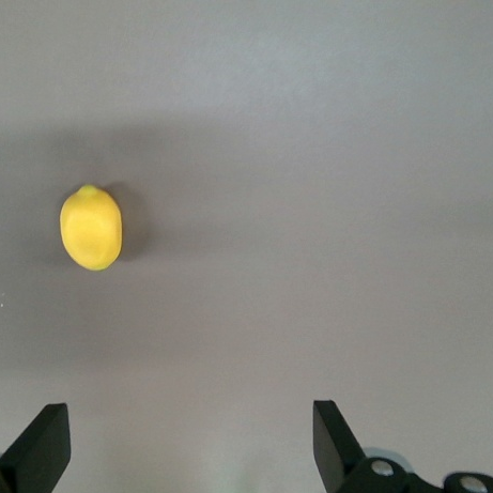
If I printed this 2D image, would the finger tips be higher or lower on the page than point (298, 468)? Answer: In the 2D image, the finger tips appear higher than point (298, 468).
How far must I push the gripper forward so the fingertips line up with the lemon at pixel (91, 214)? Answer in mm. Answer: Still 261mm.
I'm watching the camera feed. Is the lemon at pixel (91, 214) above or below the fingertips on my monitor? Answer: In the image, the lemon at pixel (91, 214) is above the fingertips.
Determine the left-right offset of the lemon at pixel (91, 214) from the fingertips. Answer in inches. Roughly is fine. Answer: Close to 4in left.
